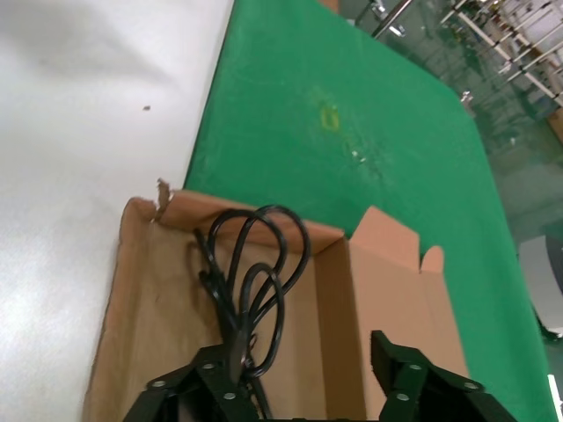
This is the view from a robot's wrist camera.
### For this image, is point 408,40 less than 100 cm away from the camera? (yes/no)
No

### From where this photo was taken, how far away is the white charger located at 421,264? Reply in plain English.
I don't see the white charger anywhere in the frame.

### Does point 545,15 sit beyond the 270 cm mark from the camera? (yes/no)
Yes

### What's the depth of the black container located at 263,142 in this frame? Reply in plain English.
No black container in view, so I can't say.

